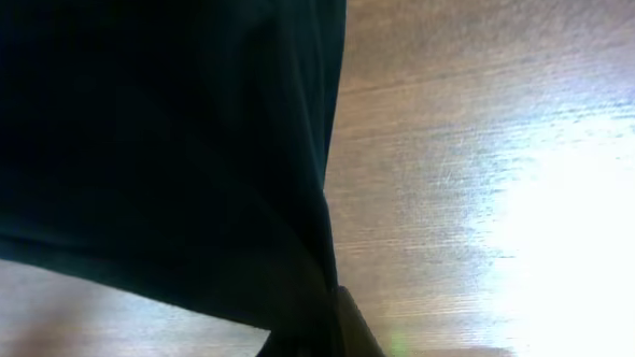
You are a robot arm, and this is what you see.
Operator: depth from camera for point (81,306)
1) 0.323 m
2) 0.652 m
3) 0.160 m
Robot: 1
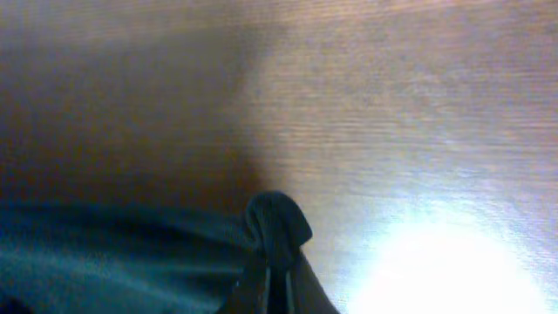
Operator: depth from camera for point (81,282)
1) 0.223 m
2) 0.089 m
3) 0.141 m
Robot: 1
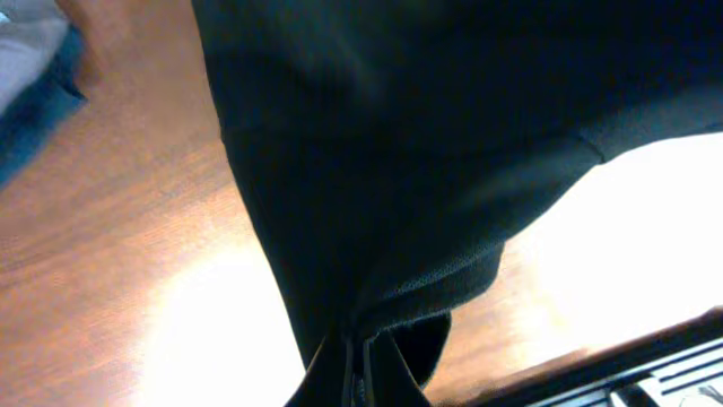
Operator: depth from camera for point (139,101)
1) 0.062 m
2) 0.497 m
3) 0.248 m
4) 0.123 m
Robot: 3
